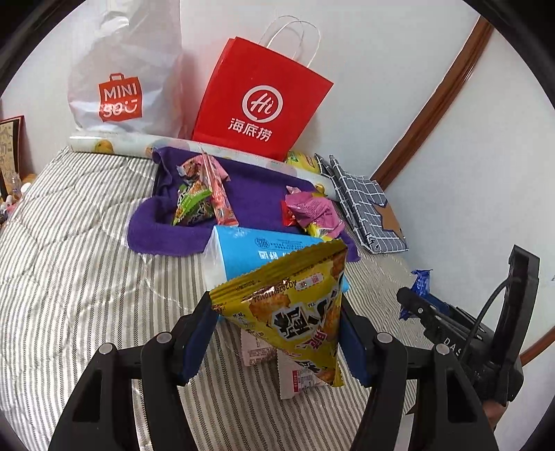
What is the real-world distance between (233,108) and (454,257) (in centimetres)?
73.3

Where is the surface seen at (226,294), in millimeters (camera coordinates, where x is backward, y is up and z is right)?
(-95, -24, -22)

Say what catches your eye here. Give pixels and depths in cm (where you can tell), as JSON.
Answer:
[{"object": "striped bed", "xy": [69, 277]}, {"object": "yellow snack packet", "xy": [294, 308], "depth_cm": 8.8}, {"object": "purple-lined tray", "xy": [166, 239], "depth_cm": 21.0}, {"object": "blue tissue pack", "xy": [263, 249], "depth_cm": 21.6}, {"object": "green snack packet", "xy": [194, 204], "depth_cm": 23.6}, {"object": "pink snack bag", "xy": [312, 208], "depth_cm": 31.4}]

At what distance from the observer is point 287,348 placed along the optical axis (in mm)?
96

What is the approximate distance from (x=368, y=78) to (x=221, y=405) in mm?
753

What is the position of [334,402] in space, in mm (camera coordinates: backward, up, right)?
(-183, -181, 69)

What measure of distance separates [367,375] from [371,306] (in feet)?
1.021

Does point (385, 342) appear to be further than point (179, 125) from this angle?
No

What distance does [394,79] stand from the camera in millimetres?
436

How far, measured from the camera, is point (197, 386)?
0.474 feet

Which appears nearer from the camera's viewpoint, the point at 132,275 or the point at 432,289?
the point at 132,275

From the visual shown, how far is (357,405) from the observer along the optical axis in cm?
18.8

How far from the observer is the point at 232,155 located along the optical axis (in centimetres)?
38.9

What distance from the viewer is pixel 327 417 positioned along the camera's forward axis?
6.52 inches

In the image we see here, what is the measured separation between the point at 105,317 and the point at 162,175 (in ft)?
0.735

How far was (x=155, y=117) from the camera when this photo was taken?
0.976 feet

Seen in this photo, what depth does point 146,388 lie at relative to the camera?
46mm

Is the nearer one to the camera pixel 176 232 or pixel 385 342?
pixel 385 342
